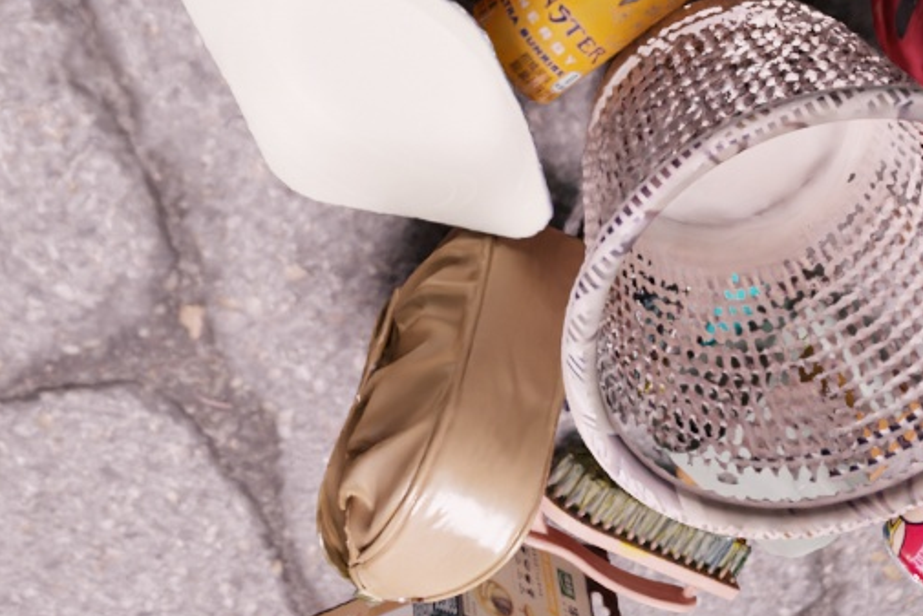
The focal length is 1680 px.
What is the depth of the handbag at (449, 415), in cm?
83.1
